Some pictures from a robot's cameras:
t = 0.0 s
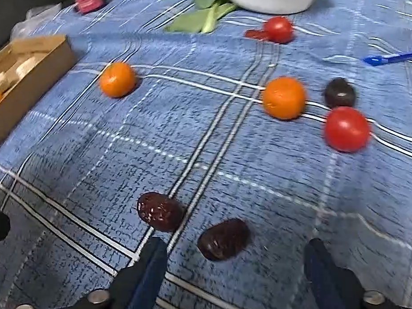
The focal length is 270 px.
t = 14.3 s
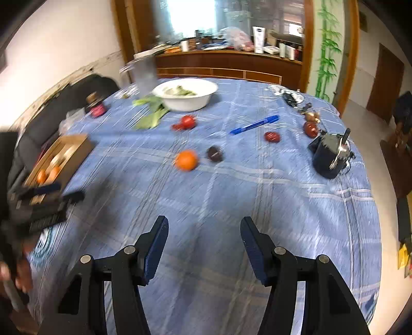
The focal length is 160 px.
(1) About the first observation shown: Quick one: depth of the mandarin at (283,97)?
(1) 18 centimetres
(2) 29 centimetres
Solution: 1
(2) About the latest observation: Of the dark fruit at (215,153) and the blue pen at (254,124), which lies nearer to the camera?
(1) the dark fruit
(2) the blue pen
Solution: 1
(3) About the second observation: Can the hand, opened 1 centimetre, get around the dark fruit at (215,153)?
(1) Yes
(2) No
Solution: 2
